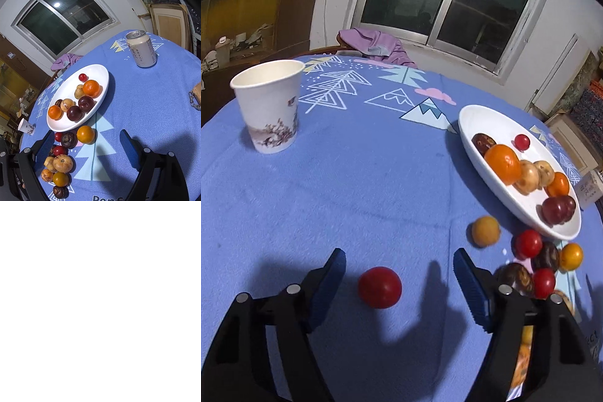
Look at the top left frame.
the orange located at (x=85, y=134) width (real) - 1.5 inches.
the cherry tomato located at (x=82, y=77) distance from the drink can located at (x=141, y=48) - 8.6 inches.
